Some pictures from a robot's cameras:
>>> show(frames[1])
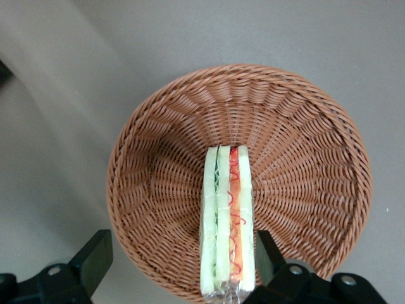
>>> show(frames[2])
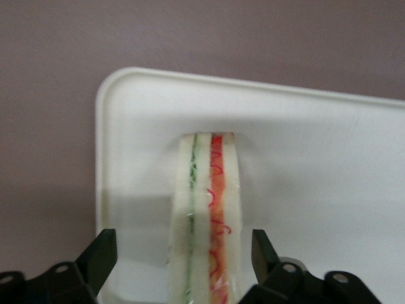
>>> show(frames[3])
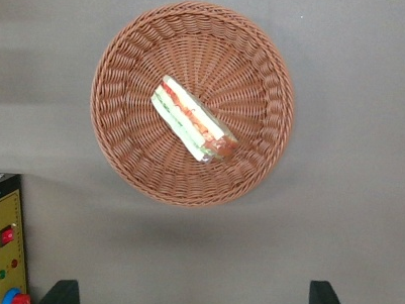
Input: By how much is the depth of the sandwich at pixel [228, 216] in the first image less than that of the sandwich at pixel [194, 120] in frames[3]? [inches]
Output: 11.2
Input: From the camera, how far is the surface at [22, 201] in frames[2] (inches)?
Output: 9.5
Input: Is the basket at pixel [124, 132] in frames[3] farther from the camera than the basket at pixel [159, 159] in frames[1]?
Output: yes
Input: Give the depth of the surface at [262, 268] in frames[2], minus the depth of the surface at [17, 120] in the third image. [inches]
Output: -20.6
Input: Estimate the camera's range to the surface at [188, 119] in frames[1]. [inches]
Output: 11.7
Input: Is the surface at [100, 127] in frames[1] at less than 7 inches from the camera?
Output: no
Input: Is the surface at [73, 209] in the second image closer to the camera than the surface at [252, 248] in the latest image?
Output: yes
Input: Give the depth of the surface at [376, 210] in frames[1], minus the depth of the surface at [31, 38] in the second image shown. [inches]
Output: 4.9
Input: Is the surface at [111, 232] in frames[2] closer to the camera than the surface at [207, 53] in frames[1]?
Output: yes
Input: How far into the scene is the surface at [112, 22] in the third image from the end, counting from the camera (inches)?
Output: 11.1
